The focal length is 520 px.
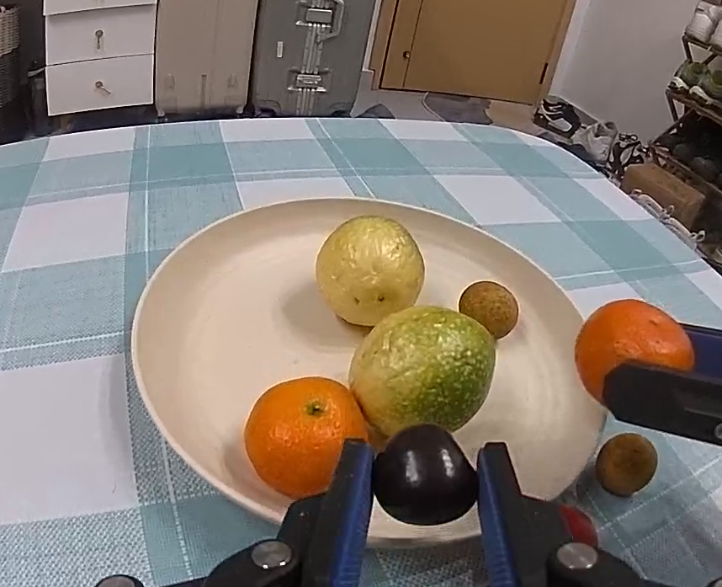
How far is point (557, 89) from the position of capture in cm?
255.4

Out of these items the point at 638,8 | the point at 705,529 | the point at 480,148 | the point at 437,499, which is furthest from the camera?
the point at 638,8

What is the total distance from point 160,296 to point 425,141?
1.134 feet

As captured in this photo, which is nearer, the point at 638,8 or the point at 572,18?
the point at 638,8

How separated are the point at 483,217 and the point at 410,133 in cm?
17.1

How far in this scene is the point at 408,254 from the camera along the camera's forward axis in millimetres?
253

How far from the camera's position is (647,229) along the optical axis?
44.9 cm

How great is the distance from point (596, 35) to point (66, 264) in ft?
8.859

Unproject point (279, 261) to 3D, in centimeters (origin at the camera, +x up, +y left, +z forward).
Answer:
(1.9, 4.9, 30.7)

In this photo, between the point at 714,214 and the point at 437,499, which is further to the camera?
the point at 714,214

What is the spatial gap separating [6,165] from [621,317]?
1.537ft

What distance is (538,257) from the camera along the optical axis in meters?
0.358

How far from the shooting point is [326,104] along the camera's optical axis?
163.1 centimetres

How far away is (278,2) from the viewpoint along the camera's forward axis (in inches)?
54.80

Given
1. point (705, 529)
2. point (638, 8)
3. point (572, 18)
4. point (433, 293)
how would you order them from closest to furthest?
point (705, 529)
point (433, 293)
point (638, 8)
point (572, 18)

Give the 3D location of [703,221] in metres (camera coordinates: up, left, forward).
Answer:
(0.291, -1.278, 1.629)

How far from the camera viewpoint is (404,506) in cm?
11.6

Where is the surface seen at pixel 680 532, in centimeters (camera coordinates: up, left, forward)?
(-11.4, -15.0, 19.2)

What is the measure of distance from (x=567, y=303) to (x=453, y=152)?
26.2 centimetres

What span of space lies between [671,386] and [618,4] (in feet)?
8.766

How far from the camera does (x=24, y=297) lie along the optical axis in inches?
10.21

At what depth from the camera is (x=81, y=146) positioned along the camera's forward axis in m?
0.404

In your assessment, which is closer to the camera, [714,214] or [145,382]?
[145,382]
